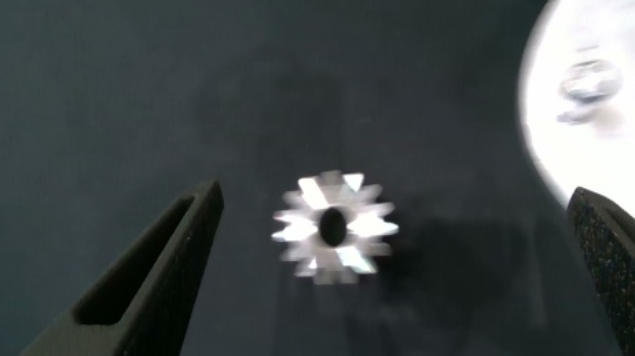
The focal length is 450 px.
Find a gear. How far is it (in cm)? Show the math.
Location: (336, 224)
Opposite edges: (282, 230), (394, 224)
Apparent span = √((394 - 282)² + (230 - 224)²) = 112 px
Physical span ≈ 4.2 cm
Distance from the camera = focal length · physical span / apparent span = 450 · 4.2 / 112 = 16.9 cm
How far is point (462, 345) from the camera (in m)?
0.180
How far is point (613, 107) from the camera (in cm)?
17.1
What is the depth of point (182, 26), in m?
0.206
